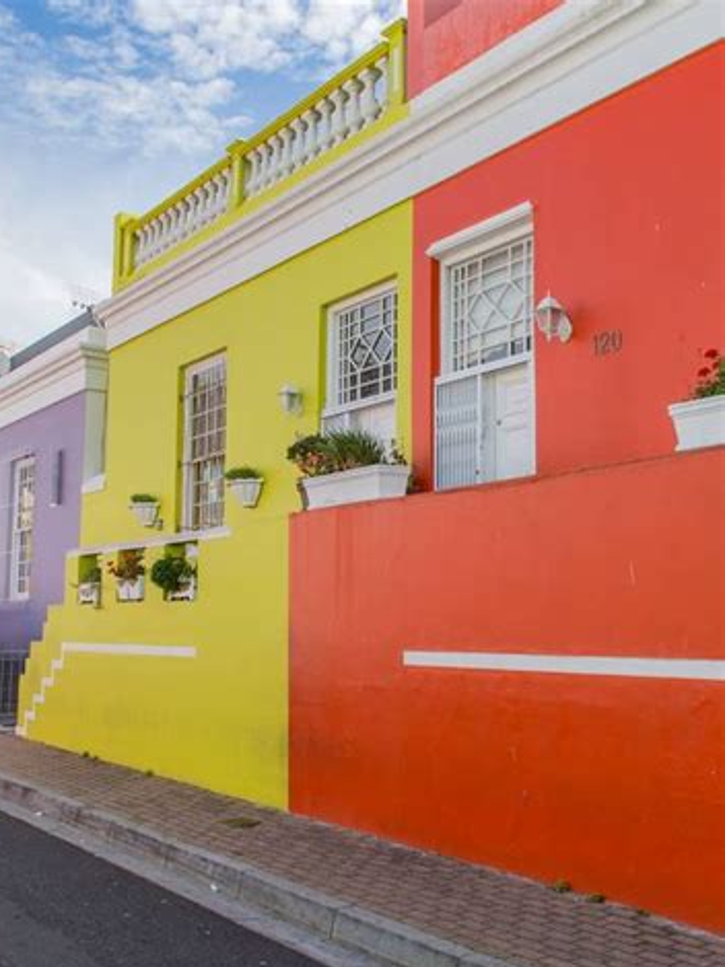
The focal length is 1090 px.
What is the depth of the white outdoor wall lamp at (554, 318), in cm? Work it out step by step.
Edge pixels: (551, 295), (551, 341)
Physical size ≈ 31.2 cm
Apparent size = 341 − 295 = 46 px
Distance from the camera = focal length × physical size ÷ apparent size = 1090 × 31.2 ÷ 46 = 739.3 cm
